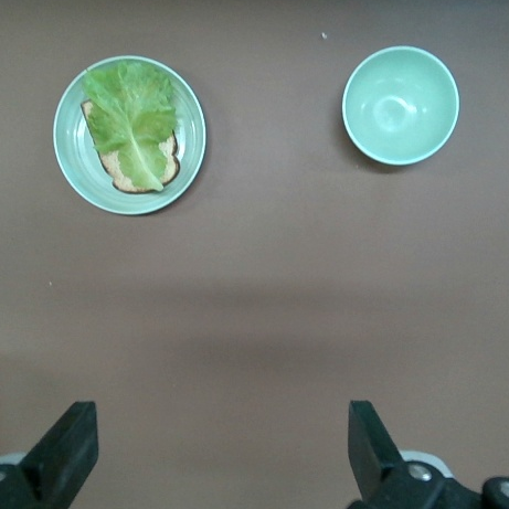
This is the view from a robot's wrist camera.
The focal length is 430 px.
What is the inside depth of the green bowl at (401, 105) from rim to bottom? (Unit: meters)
0.034 m.
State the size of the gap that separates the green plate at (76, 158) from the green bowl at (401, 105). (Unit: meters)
0.172 m.
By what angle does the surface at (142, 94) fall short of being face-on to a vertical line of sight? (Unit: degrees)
15°.
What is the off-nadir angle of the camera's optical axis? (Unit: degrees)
7°.
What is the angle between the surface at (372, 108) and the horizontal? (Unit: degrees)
14°.
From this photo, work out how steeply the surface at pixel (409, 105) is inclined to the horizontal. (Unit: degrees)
15°.
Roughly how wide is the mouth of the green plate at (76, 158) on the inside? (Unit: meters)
0.185 m.
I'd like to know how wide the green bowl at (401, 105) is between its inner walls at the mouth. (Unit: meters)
0.123 m.
